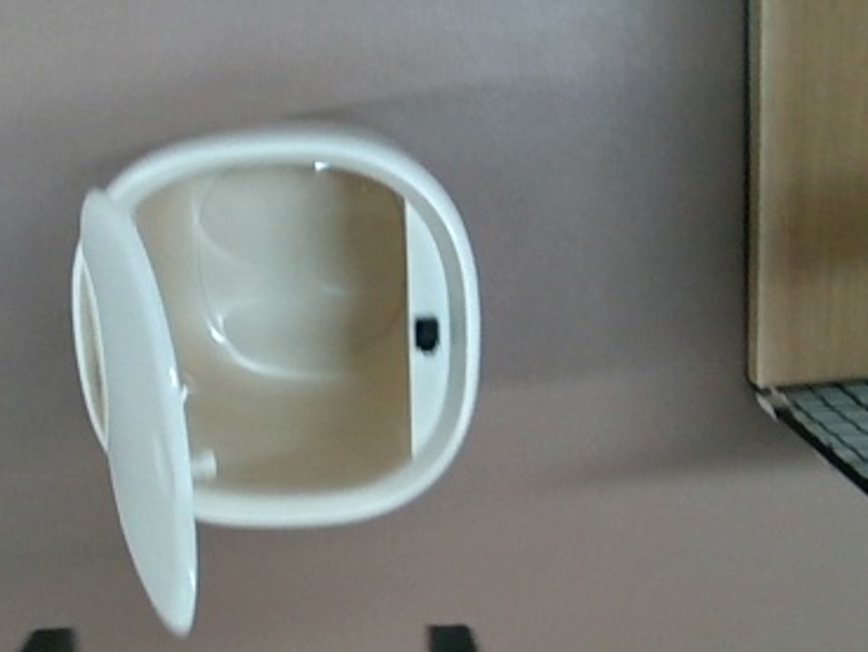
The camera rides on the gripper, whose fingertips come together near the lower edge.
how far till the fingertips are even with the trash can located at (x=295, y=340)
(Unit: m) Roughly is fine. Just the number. 0.28
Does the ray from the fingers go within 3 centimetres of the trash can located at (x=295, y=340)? Yes
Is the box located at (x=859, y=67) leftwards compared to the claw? No
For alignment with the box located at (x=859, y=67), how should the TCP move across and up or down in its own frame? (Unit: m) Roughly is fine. right: 0.23 and up: 0.13
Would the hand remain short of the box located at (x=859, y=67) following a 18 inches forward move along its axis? No
